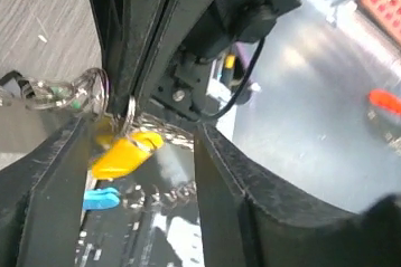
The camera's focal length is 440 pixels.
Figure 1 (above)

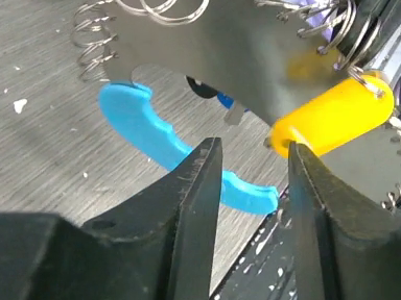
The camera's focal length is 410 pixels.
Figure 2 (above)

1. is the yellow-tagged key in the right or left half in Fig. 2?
Right.
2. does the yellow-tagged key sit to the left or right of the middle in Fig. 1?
Left.
